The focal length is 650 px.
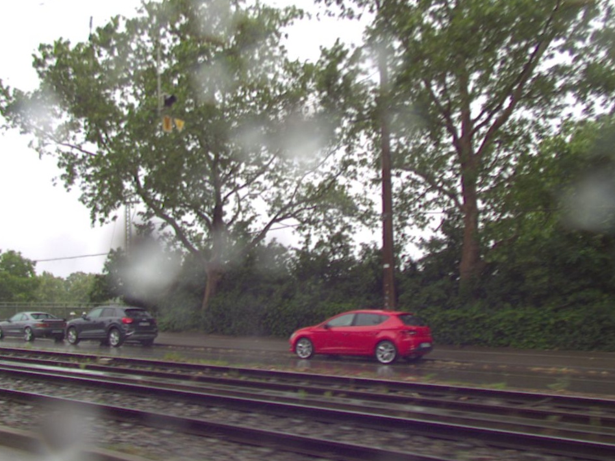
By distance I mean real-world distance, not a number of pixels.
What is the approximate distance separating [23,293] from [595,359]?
44026 mm

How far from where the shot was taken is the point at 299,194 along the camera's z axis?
3324 cm

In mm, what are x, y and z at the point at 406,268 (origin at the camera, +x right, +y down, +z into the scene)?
(4081, 1550, 27442)

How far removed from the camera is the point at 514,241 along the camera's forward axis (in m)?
23.7

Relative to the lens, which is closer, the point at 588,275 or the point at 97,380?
the point at 97,380

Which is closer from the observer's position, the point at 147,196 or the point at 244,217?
the point at 147,196

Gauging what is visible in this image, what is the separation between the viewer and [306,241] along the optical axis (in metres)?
28.8

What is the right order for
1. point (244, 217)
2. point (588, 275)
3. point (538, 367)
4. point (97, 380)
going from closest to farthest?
point (97, 380) → point (538, 367) → point (588, 275) → point (244, 217)

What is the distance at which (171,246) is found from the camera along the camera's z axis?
31.4 metres

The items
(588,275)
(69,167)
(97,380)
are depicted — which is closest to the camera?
(97,380)

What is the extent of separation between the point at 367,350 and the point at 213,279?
47.5 feet

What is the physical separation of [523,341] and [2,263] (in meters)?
46.1

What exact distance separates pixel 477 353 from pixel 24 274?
4400cm

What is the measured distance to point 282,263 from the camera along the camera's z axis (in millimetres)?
30503

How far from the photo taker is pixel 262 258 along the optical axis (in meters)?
31.1

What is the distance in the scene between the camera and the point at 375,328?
17.5 metres

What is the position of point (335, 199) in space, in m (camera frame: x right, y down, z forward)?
(1.36, -1.47, 33.02)

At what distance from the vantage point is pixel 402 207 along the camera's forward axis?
31.5 meters

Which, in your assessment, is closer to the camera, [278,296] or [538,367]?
[538,367]

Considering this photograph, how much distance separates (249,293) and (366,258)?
5.39 meters

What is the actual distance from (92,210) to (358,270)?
13.8m

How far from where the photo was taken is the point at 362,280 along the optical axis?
1139 inches

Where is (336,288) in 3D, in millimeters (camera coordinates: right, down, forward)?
(1187, 2376, 27287)
